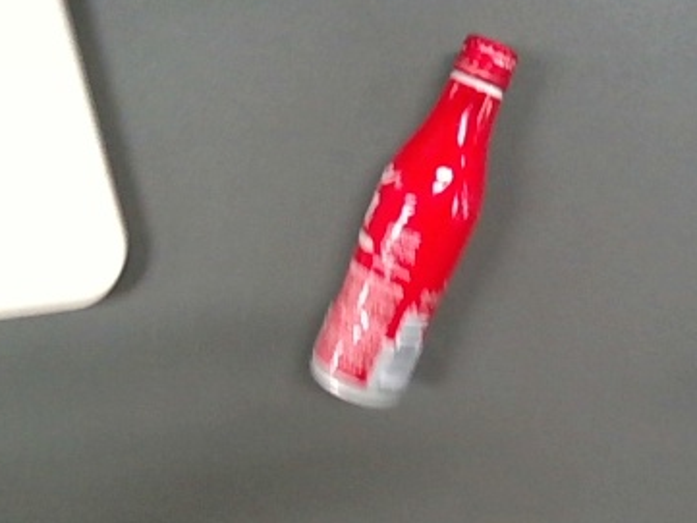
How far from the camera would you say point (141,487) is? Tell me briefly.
45.6 cm or so.
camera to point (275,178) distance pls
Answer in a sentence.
That's 41.0 cm.
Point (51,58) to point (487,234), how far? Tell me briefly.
roughly 23.8 cm
